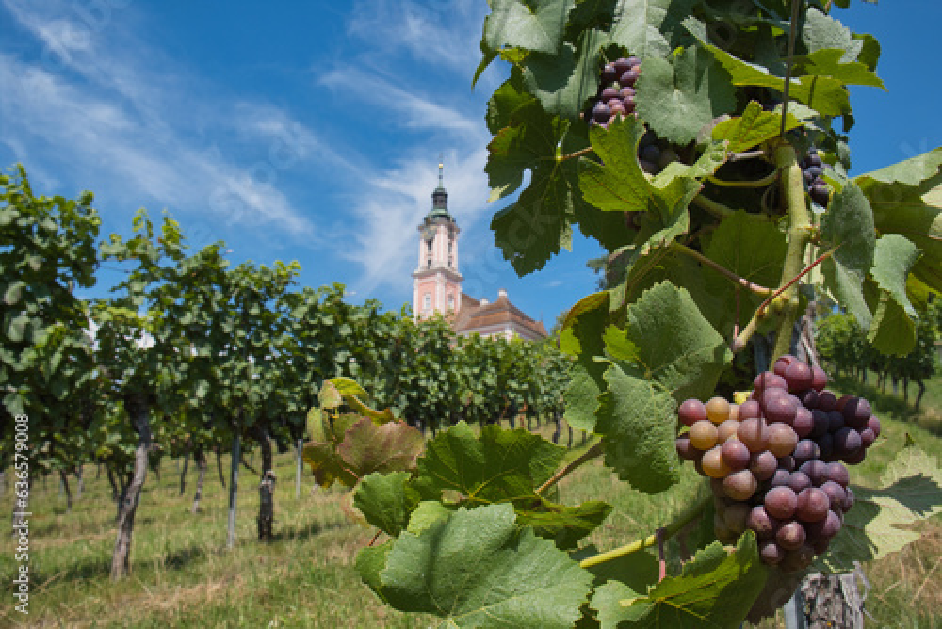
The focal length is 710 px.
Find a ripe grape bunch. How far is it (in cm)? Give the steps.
Pixel: (780, 460)
Edge pixels: (779, 565), (782, 356)
Size in the image = √((782 − 779)² + (565 − 356)²) = 209 px
Physical size ≈ 14.0 cm
Depth = focal length × physical size ÷ size in the image = 710 × 14.0 ÷ 209 = 47.6 cm
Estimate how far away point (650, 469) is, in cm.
52.2
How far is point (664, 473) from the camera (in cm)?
51.7
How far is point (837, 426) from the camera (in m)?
0.494
